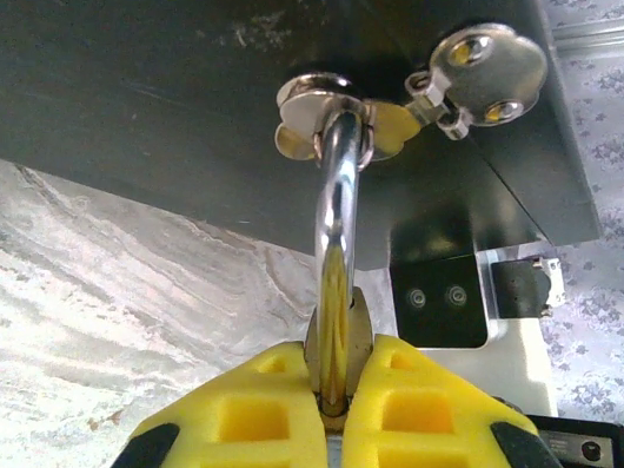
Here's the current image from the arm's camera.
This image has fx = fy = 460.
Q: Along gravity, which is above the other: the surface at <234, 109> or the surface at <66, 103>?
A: The one that's higher is the surface at <234, 109>.
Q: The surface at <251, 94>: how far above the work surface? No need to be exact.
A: The surface at <251, 94> is 0.09 metres above the work surface.
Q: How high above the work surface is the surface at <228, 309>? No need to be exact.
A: The surface at <228, 309> is 0.00 metres above the work surface.
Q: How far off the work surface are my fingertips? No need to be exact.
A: The fingertips are 0.09 metres off the work surface.
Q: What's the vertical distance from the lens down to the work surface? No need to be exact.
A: The lens's height over the work surface is 0.14 metres.
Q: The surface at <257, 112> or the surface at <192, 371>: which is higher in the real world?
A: The one that's higher is the surface at <257, 112>.
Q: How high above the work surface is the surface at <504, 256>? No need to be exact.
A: Relative to the work surface, the height of the surface at <504, 256> is 0.09 metres.
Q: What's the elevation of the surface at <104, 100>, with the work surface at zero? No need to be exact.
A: The surface at <104, 100> is 0.07 metres above the work surface.
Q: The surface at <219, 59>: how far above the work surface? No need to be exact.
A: Measured up from the work surface, the surface at <219, 59> is at 0.09 metres.
